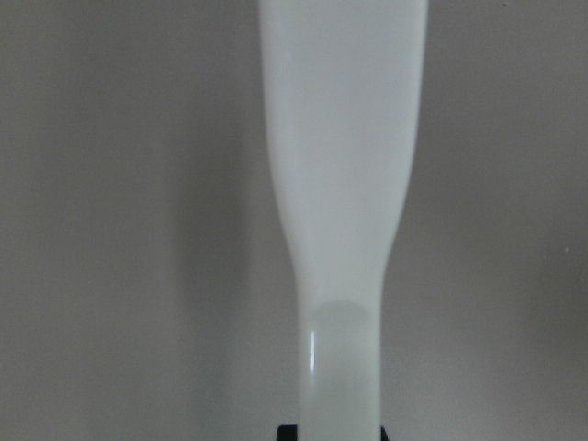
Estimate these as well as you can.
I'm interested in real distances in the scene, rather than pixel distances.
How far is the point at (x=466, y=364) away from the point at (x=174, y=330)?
~25.4 centimeters
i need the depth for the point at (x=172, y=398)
I'd estimate 36.6 centimeters.
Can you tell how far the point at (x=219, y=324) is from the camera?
Looks like 35.4 centimeters.
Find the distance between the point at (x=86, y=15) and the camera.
I'd say 29.9 centimeters.
